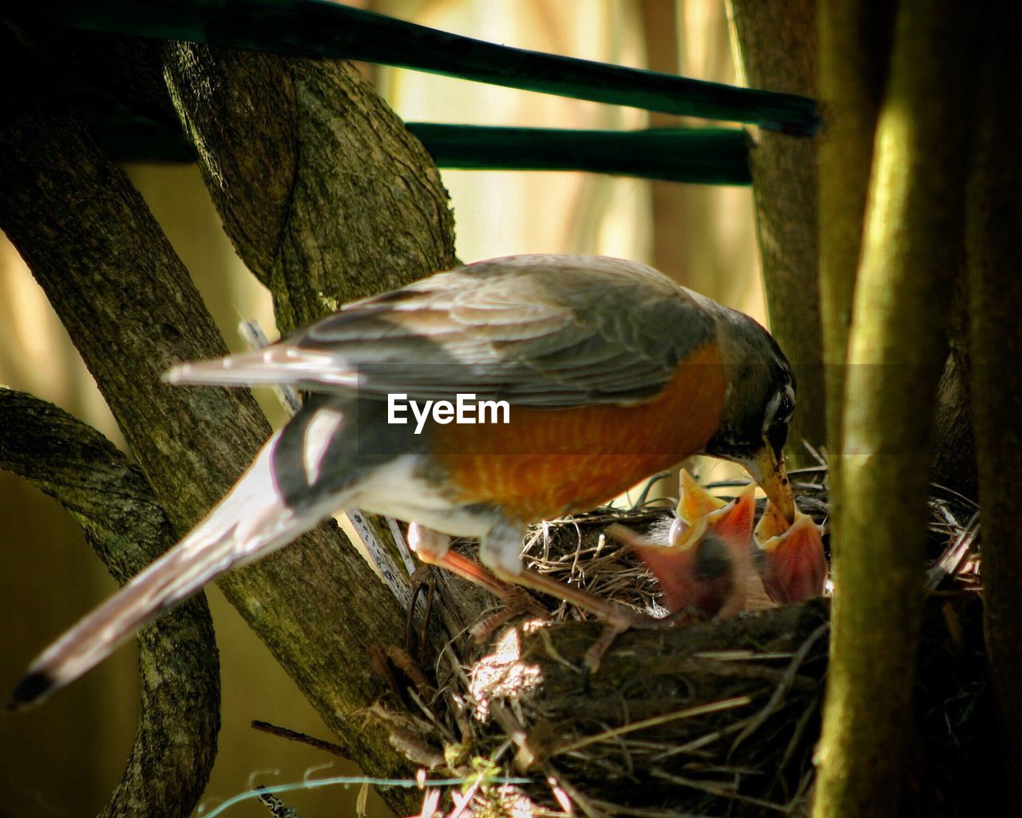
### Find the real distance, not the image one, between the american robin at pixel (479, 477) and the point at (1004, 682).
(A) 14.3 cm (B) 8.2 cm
A

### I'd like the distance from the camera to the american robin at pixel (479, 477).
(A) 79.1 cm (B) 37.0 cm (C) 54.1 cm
B

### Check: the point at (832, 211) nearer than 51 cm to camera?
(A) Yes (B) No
A

